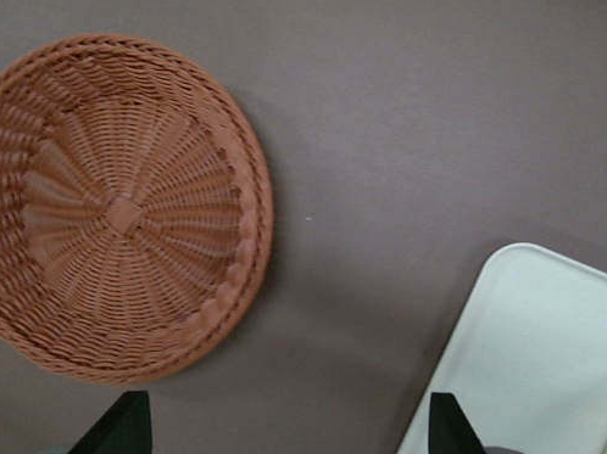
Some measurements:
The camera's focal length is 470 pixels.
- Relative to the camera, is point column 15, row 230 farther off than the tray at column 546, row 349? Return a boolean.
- true
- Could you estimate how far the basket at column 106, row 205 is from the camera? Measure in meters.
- 0.445 m
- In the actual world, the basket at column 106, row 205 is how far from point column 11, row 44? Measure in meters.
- 0.183 m
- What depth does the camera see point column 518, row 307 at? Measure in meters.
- 0.393 m
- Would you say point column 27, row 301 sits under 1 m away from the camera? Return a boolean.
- true
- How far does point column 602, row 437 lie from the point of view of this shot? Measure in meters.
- 0.386 m
